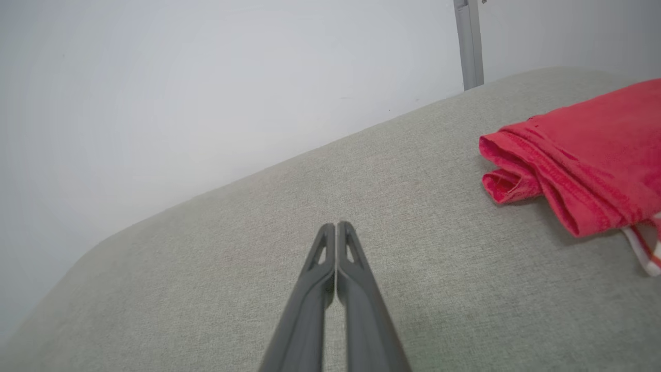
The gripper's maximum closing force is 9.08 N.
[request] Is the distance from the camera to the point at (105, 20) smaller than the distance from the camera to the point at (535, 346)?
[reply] No.
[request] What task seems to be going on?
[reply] Picking up or folding fabric.
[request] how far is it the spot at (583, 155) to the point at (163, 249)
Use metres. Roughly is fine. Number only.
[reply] 0.49
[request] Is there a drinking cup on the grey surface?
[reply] No, there is no drinking cup on the grey surface.
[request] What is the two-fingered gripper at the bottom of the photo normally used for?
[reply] It is normally used for grasping and holding objects.
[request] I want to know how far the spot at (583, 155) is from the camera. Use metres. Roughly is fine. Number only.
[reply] 0.17
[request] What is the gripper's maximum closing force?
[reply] The gripper's maximum closing force is 9.08 N.
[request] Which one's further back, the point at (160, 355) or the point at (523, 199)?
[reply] point at (160, 355)
